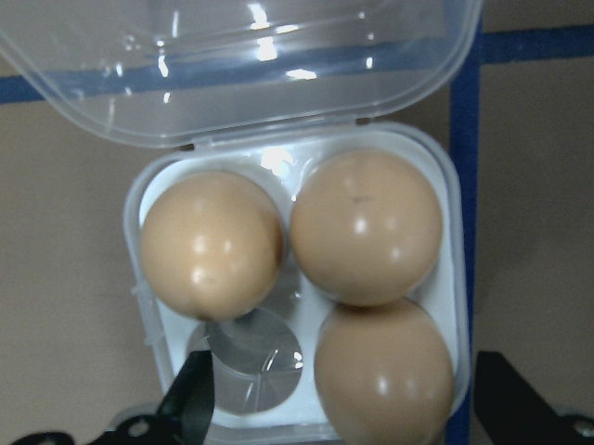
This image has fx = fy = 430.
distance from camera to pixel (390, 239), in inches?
4.1 inches
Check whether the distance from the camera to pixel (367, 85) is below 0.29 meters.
yes
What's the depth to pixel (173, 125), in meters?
0.159 meters
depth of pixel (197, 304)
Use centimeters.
11.3 centimeters
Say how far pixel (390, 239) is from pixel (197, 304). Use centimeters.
5.3 centimeters
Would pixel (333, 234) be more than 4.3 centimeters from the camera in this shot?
yes
